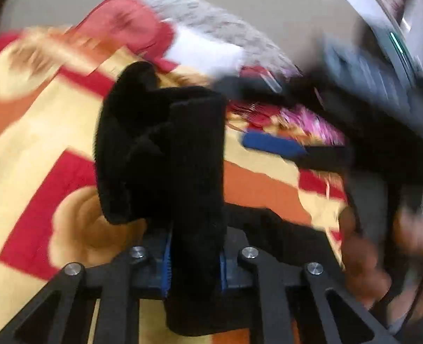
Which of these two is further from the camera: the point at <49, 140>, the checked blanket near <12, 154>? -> The point at <49, 140>.
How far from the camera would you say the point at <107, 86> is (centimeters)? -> ~27.8 cm.
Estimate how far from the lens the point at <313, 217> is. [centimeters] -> ~40.8 cm.
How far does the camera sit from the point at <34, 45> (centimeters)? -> ~33.7 cm.
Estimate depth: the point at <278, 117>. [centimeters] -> ~93.4 cm.
